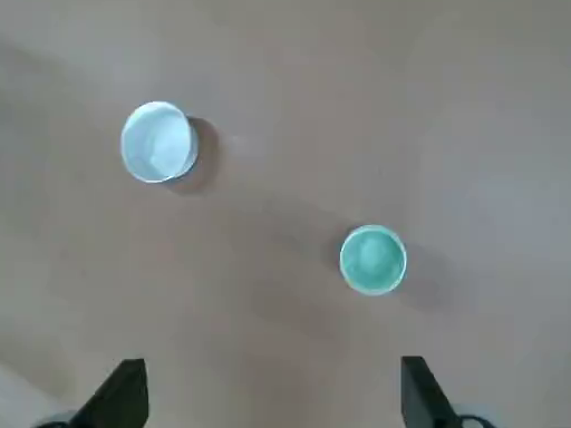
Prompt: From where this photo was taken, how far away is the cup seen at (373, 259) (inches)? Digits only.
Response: 21.9

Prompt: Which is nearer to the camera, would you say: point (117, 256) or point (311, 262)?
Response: point (311, 262)

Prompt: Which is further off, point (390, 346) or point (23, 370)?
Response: point (23, 370)

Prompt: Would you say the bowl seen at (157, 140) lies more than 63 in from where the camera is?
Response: Nope

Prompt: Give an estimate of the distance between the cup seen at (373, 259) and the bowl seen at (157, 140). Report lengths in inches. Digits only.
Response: 14.8

